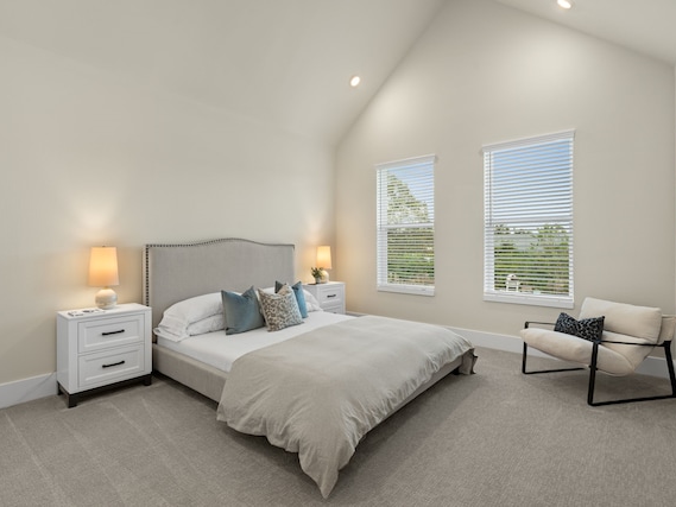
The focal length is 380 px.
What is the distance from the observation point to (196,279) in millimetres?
4024

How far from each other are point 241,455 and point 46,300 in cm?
223

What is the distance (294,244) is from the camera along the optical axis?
17.6ft

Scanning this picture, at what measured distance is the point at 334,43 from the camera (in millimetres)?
4476

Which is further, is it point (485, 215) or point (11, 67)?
point (485, 215)

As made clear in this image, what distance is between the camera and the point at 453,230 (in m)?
4.85

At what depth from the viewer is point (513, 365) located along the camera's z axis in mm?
3947

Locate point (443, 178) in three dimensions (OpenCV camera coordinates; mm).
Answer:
(1350, -959, 4912)

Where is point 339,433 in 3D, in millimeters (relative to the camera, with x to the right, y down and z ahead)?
(5, 924, 1954)

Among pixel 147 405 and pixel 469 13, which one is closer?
pixel 147 405

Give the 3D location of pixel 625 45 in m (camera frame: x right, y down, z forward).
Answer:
(2.70, -1.96, 3.64)

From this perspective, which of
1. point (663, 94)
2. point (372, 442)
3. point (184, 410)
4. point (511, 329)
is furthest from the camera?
point (511, 329)

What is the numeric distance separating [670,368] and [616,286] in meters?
0.98

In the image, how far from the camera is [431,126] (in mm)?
5007

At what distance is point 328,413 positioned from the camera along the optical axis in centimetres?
203

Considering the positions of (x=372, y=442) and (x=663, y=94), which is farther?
(x=663, y=94)

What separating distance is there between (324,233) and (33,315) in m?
3.72

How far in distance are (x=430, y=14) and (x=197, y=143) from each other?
11.0 ft

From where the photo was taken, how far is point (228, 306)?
11.6ft

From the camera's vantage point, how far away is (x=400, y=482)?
2.03 meters

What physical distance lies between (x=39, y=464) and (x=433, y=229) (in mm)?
4431

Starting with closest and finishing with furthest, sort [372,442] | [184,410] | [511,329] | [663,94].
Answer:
[372,442]
[184,410]
[663,94]
[511,329]

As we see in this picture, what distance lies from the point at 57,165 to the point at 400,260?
4.05 m
